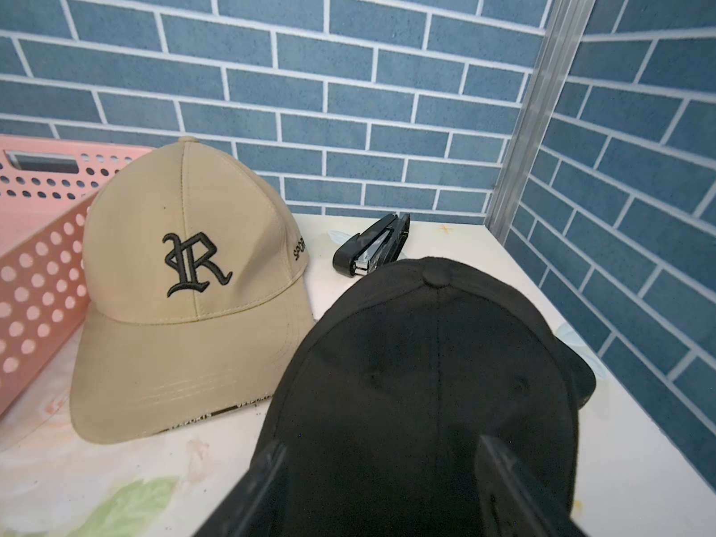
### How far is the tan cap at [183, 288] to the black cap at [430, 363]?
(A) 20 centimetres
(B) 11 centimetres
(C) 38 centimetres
(A) 20 centimetres

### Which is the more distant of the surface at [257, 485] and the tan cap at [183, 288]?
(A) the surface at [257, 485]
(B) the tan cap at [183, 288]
(B) the tan cap at [183, 288]

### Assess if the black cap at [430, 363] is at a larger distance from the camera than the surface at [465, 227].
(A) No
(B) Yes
(A) No

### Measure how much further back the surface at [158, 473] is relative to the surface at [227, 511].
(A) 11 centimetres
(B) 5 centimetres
(A) 11 centimetres

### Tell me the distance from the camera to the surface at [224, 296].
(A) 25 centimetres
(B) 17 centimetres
(A) 25 centimetres

